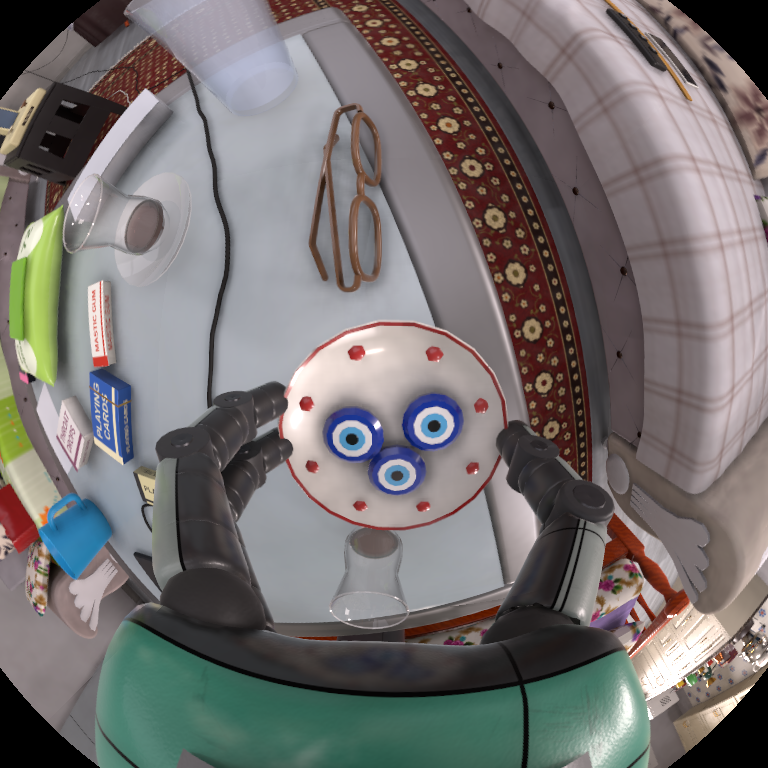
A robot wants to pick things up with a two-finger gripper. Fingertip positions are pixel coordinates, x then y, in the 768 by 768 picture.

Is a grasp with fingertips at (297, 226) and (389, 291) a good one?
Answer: Yes

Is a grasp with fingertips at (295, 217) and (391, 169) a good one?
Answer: Yes

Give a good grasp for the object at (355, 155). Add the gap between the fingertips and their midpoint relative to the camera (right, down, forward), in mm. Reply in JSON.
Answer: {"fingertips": [[304, 202], [395, 197]], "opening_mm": 61, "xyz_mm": [-23, -122, 161]}

